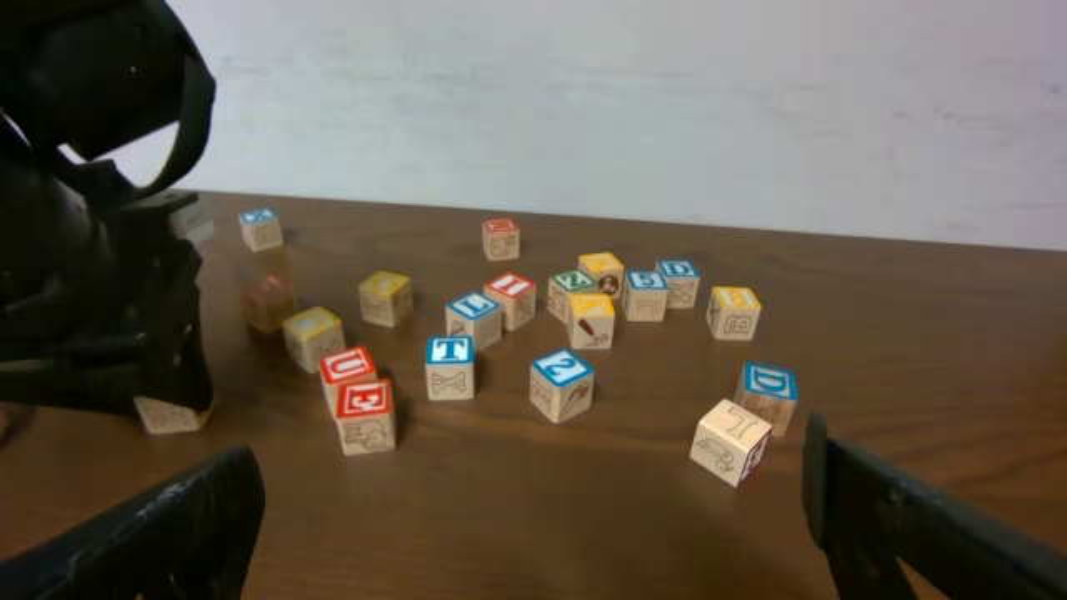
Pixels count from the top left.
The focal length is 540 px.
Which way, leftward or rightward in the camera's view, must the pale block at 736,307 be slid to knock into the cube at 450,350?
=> Leftward
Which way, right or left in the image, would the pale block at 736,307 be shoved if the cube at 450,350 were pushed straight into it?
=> Right
